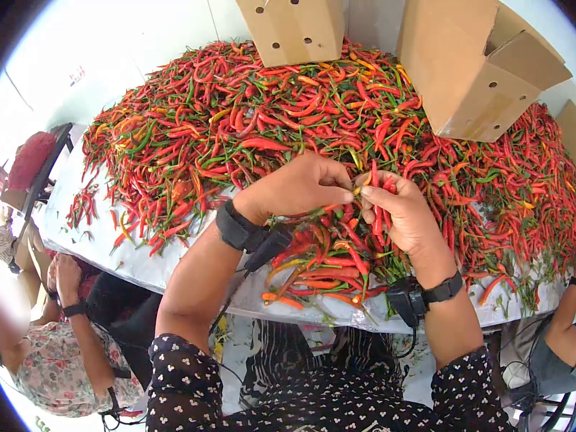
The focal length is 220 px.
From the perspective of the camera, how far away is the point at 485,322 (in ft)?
0.776

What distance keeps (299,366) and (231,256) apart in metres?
0.310

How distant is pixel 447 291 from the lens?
21.0 cm

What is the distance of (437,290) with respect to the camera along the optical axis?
0.215 metres

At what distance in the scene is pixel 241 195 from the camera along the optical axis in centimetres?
24.0

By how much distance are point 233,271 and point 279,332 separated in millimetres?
286

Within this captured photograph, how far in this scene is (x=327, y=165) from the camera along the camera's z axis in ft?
0.831

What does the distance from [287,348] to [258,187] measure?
0.394 metres

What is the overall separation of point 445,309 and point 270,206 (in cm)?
25.1

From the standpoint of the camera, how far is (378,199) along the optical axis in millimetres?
237

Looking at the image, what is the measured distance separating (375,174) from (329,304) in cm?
18.3

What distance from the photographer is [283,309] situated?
0.934ft

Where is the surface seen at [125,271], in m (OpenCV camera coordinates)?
(-0.317, 0.101, 0.335)

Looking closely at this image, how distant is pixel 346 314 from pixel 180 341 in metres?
0.216

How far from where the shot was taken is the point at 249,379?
38.6cm

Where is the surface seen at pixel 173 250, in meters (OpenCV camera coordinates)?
(-0.198, 0.057, 0.342)

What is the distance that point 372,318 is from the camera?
0.891 ft

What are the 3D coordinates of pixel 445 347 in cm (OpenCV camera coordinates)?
(20.7, 17.3, 19.8)
